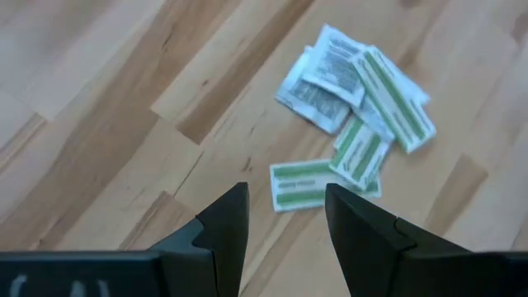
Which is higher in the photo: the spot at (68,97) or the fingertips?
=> the spot at (68,97)
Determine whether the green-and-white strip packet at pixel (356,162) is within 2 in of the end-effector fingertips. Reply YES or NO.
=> NO
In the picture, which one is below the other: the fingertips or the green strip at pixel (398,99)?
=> the fingertips
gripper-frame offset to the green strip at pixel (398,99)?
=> right by 3.9 in, up by 0.8 in and forward by 4.9 in
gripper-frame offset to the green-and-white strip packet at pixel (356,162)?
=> right by 2.4 in, down by 1.0 in and forward by 3.9 in
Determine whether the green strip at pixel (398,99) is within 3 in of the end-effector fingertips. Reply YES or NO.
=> NO
